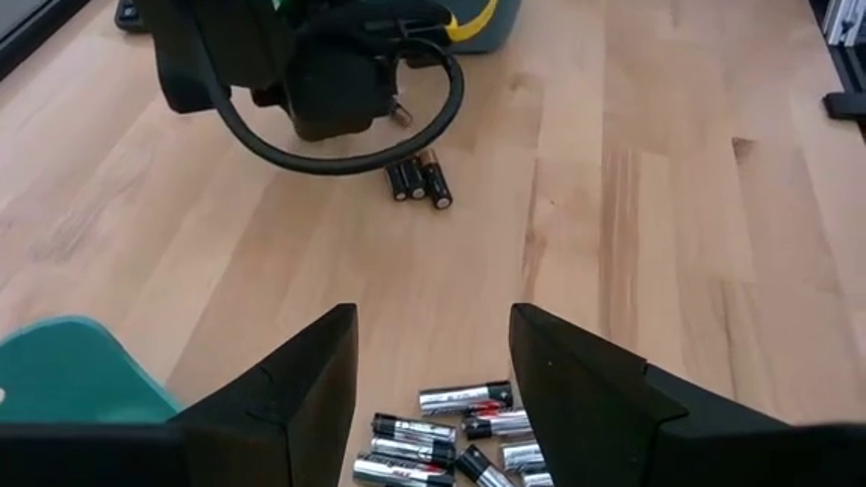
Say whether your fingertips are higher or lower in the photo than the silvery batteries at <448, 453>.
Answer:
Higher
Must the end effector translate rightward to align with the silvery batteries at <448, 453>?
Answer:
Yes
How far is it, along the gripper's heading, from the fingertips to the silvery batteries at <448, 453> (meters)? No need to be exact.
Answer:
0.10 meters
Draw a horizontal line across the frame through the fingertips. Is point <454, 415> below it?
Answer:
Yes
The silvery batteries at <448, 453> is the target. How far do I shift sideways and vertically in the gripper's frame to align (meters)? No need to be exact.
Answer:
Right 0.02 meters, then down 0.12 meters
